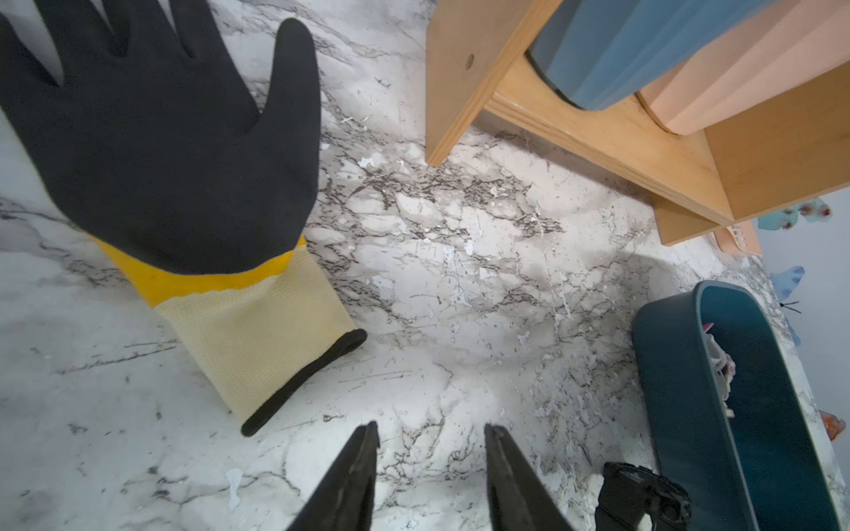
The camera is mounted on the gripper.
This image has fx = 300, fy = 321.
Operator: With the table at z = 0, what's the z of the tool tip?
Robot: roughly 93 millimetres
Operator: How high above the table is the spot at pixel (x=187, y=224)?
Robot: roughly 22 millimetres
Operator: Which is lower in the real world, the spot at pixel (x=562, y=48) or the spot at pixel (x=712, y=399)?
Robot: the spot at pixel (x=712, y=399)
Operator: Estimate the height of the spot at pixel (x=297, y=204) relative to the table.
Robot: roughly 30 millimetres
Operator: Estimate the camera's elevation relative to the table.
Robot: roughly 188 millimetres
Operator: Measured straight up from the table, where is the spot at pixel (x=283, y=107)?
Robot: roughly 40 millimetres
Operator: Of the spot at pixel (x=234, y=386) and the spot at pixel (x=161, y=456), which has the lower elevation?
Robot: the spot at pixel (x=161, y=456)
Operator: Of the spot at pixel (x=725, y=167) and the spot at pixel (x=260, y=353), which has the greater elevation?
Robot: the spot at pixel (x=725, y=167)
